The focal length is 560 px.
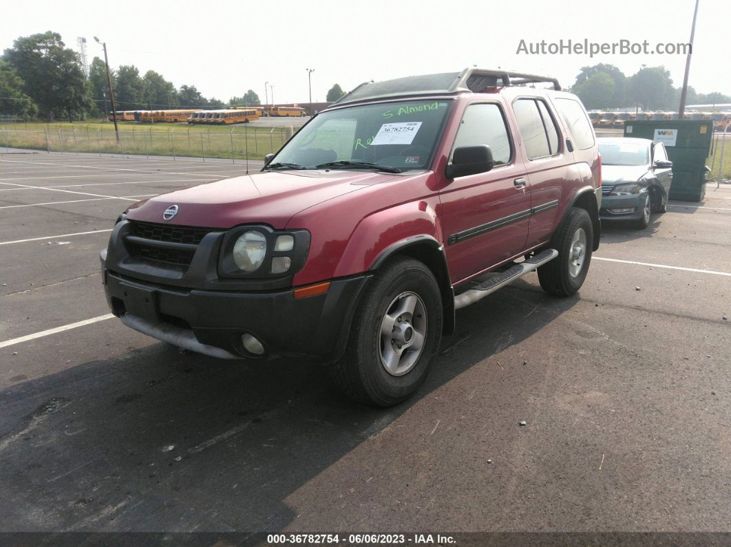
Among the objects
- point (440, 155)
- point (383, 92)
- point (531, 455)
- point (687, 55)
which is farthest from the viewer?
point (687, 55)

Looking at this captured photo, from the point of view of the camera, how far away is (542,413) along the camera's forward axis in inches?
134

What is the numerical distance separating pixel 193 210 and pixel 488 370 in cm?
231

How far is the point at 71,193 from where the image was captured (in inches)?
579

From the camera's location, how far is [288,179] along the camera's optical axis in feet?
12.3

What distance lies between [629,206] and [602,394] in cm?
697

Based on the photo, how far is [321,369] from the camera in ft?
13.6

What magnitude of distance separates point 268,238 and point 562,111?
4.01m

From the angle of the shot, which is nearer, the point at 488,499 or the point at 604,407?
the point at 488,499

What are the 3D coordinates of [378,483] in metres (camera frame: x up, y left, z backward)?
(-1.03, -0.06, -2.75)

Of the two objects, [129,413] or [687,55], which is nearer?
[129,413]

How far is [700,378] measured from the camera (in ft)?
12.7

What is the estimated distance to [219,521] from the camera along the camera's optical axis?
2.49 metres

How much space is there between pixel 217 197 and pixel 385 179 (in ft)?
3.34

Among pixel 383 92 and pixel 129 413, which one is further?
pixel 383 92

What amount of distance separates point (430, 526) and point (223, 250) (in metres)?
1.67

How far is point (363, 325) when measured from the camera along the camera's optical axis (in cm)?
310

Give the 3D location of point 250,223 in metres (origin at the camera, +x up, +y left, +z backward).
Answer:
(0.26, 0.61, -2.94)

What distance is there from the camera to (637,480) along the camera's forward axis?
274cm

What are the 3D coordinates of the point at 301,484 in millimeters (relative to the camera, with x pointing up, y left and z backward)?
(-1039, 313, -2748)

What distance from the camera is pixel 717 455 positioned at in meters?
2.95

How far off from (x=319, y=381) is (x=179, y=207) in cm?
153

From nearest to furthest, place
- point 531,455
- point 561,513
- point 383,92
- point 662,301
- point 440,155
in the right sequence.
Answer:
point 561,513 < point 531,455 < point 440,155 < point 383,92 < point 662,301
